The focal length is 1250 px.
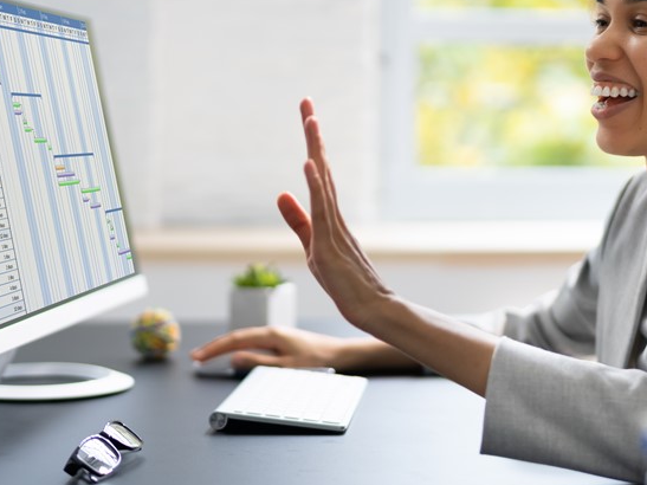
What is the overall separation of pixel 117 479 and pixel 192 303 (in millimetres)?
1844

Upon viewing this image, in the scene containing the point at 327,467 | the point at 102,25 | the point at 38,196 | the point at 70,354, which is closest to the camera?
the point at 327,467

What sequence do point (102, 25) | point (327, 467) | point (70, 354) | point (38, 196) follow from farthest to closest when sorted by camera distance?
point (102, 25)
point (70, 354)
point (38, 196)
point (327, 467)

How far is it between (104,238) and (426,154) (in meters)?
1.94

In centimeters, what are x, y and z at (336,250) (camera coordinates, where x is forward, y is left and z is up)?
(124, -1, -1)

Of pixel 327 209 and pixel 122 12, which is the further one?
pixel 122 12

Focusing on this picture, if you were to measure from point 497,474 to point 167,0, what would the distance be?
230 centimetres

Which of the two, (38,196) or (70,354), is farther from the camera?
(70,354)

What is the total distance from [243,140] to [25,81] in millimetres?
1792

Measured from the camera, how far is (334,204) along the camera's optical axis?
4.12 ft

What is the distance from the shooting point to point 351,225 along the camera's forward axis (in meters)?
3.22

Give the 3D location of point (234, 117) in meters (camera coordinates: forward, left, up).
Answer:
(3.23, 0.23, 0.32)

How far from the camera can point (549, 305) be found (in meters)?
1.89

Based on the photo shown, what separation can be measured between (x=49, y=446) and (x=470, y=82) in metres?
2.45

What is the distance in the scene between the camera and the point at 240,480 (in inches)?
43.9

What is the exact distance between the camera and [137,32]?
3122mm

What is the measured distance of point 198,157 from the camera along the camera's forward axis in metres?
3.25

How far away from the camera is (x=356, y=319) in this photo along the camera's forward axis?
1225mm

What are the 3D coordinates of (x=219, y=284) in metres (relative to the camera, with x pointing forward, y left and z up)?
(2.95, 0.25, -0.10)

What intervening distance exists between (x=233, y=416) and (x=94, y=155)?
0.50 metres

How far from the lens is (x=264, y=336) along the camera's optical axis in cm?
168

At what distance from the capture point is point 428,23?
11.3 feet
